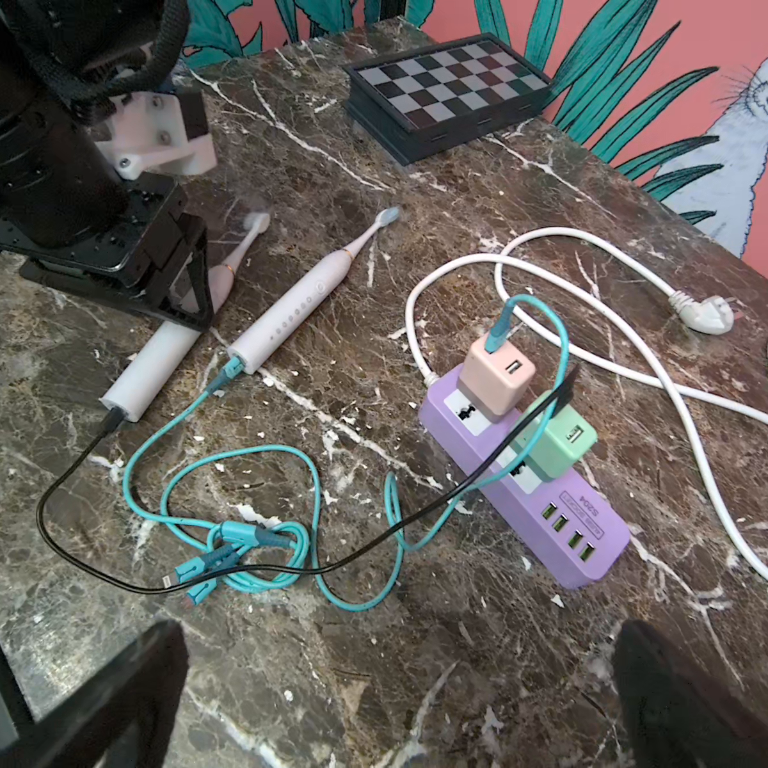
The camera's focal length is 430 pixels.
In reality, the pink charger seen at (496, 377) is 4.3 centimeters wide.
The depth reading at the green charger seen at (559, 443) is 25.3 centimeters.
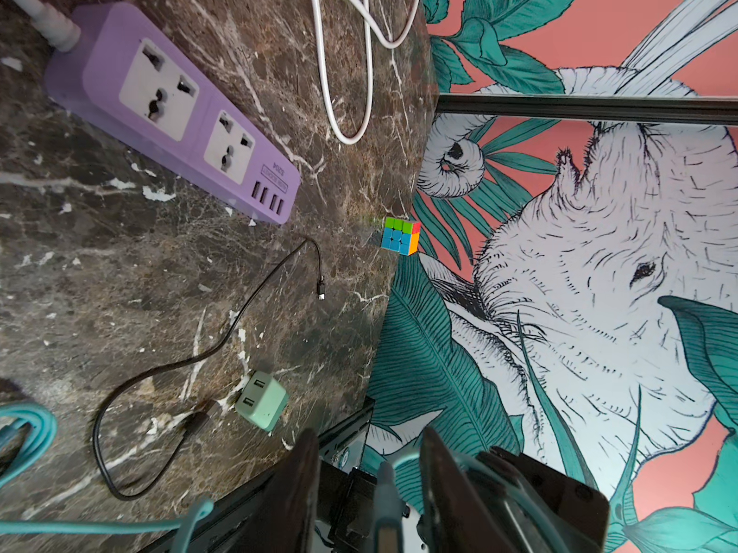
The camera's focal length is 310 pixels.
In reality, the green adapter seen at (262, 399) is 4.9 centimeters wide.
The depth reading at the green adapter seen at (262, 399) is 30.6 centimeters.
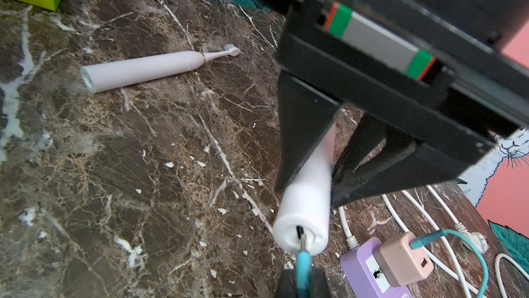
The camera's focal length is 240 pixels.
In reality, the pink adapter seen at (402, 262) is 4.9 centimeters wide.
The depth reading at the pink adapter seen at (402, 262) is 24.7 centimeters.
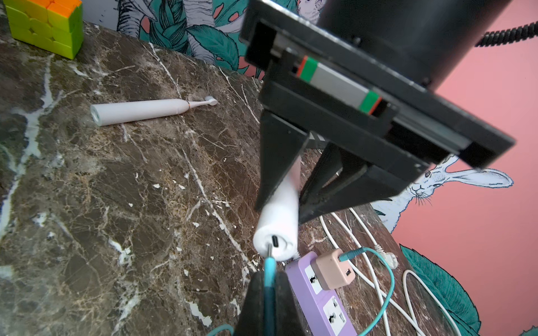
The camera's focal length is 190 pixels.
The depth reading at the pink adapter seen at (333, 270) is 25.4 centimeters.
